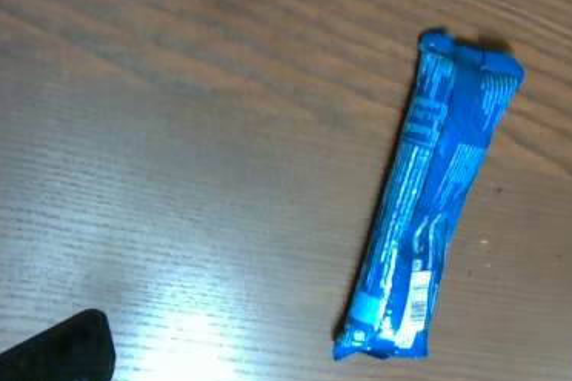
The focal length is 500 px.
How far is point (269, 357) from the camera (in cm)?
30.4
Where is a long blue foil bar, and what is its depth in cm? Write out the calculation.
Position in the image: (468, 83)
Edges: (388, 357), (474, 48)
Size in the image = sqrt((474 - 388)^2 + (357 - 48)^2) = 321 px
True size: about 18.9 cm
Depth = focal length * true size / size in the image = 500 * 18.9 / 321 = 29.4 cm
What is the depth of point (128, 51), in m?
0.24
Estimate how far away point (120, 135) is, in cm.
25.3
